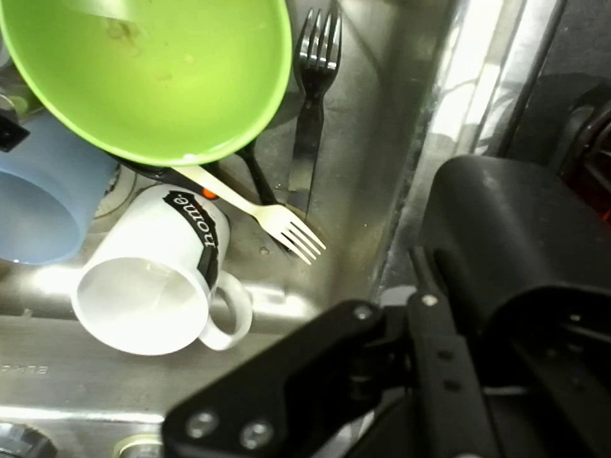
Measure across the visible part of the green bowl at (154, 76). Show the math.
Actual size ~ 13.8 cm
Edge pixels: (27, 83), (287, 83)
Apparent size = 287 - 27 = 260 px
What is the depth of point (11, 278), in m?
0.389
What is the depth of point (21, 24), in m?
0.241
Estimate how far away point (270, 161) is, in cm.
37.5
